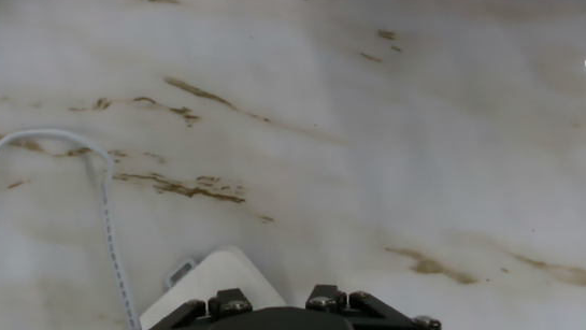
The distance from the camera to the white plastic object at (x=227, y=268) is 28.3 cm.
